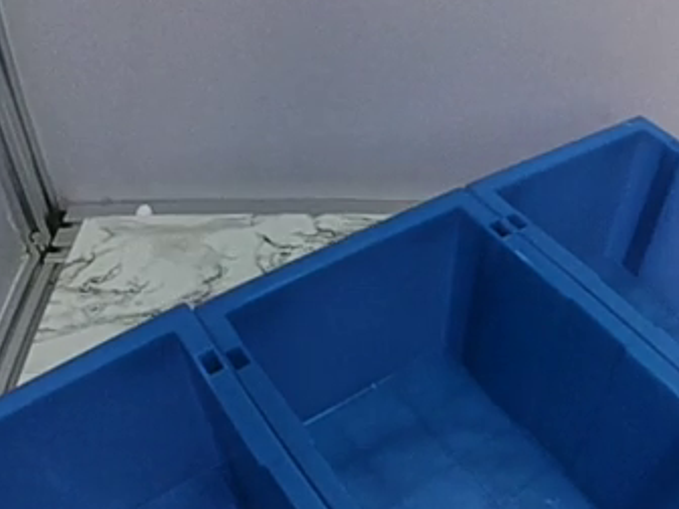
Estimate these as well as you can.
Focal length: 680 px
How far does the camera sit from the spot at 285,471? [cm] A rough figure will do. 23 cm
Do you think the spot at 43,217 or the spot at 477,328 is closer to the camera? the spot at 477,328
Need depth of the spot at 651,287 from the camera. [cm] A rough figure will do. 44 cm
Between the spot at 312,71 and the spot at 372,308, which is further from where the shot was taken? the spot at 312,71
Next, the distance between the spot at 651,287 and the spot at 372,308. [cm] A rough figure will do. 22 cm
